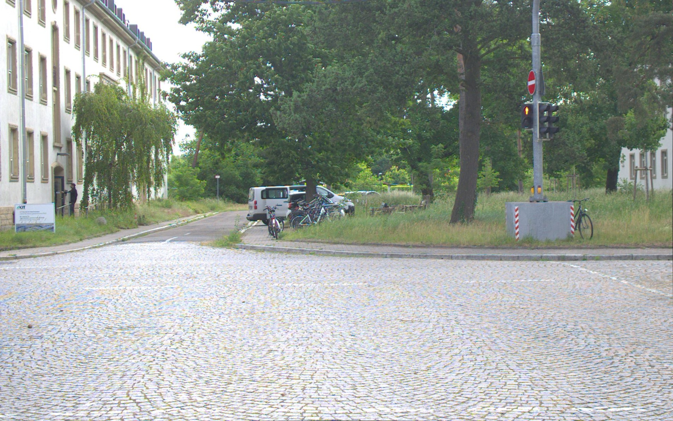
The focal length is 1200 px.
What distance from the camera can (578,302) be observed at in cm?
1609

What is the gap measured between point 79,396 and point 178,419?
1385mm

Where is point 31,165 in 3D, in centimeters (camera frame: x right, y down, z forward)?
(-1235, -164, 4900)

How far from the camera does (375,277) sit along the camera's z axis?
20.8 meters

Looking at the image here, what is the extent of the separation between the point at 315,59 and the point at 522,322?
3351 cm

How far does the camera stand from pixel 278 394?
29.5ft

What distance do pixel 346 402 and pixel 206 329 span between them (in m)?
4.87

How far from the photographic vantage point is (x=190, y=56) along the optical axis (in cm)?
4913

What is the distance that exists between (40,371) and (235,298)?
22.4ft

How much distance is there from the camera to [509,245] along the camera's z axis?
94.3ft

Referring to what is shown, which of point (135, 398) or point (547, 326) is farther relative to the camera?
point (547, 326)

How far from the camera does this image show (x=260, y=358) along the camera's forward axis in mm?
10947

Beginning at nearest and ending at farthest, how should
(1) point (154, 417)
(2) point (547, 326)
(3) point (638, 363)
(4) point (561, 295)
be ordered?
(1) point (154, 417)
(3) point (638, 363)
(2) point (547, 326)
(4) point (561, 295)

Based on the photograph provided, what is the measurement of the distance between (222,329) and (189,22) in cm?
3865

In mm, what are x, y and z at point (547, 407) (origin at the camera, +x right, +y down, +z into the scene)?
(1514, 1417, 8528)

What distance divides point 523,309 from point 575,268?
277 inches

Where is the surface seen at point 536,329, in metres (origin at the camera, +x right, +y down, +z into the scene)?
(2.22, 1.34, 13.15)

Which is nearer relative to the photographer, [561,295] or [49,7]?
[561,295]

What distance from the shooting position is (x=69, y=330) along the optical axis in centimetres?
1371

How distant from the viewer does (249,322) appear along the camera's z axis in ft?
46.0

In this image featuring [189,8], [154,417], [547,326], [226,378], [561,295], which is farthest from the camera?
[189,8]

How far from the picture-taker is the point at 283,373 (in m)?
10.1

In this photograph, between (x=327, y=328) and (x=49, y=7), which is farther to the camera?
(x=49, y=7)
